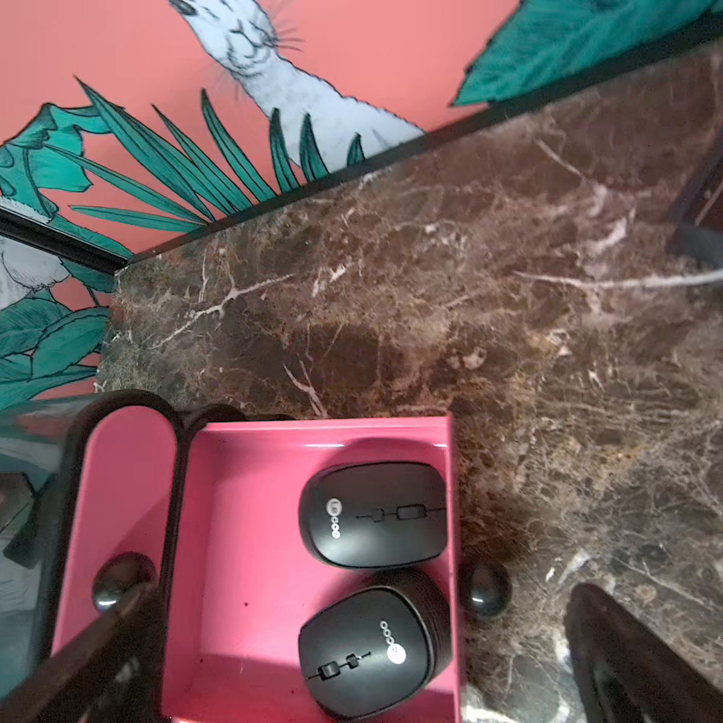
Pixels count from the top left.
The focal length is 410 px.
<question>Figure out the distance from the fingertips to the knob near (482,587). (Unit: cm) Number only.</question>
<answer>14.4</answer>
